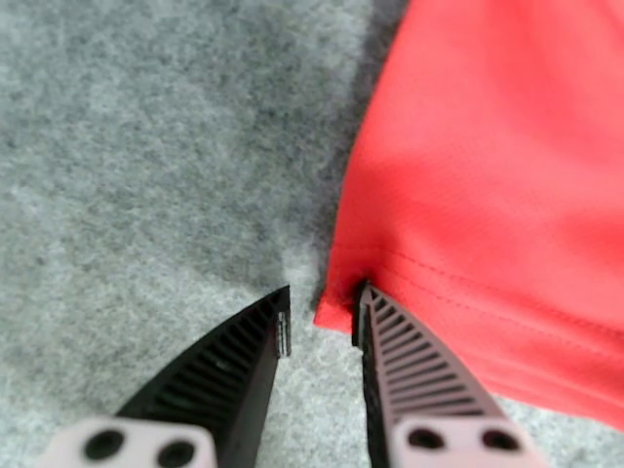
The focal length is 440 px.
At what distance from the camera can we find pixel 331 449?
0.137 m

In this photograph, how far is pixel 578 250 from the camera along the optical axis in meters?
0.122

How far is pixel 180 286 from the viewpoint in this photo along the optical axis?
123 mm

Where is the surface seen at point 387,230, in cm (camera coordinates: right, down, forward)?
(2.2, 0.0, 12.1)

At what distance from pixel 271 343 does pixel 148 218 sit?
47 millimetres

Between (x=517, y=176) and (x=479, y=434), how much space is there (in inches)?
2.76

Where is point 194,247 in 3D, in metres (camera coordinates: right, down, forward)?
(-0.030, 0.005, 0.121)

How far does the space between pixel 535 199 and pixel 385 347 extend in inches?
2.33

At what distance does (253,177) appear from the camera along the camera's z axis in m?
0.116

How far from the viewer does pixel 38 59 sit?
11.0cm

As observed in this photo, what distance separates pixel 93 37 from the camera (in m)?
0.109

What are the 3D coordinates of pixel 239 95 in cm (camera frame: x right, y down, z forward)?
(-1.7, -3.4, 11.2)

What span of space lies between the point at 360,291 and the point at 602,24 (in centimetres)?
8.9

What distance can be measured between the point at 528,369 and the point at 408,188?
0.065 meters

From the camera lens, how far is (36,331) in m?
0.126

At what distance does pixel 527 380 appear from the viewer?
130 mm

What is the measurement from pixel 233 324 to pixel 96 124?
61mm

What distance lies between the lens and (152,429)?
7.2 cm
